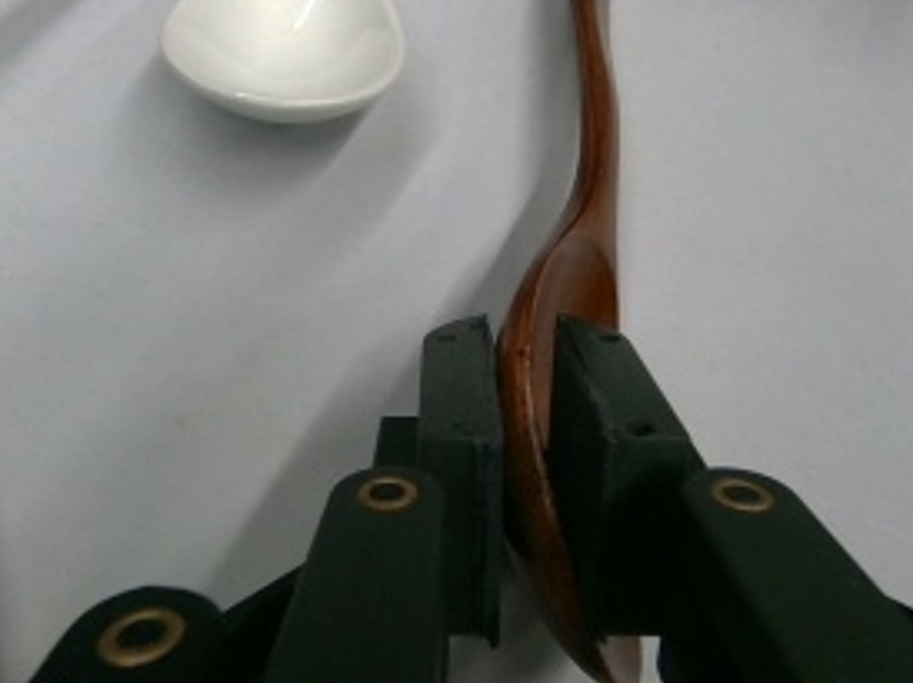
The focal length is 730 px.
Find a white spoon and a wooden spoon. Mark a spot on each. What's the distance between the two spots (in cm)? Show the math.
White spoon: at (281, 31), depth ≈ 13.3 cm
Wooden spoon: at (571, 278), depth ≈ 10.4 cm
Gap in the image plane ≈ 6.8 cm
Depth gap = 13.3 − 10.4 = 2.9 cm
Distance = √(gap in the image plane² + depth gap²) = √(6.8² + 2.9²) = 7.4 cm
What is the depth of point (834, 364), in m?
0.137
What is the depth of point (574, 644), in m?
0.081
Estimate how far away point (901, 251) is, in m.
0.150
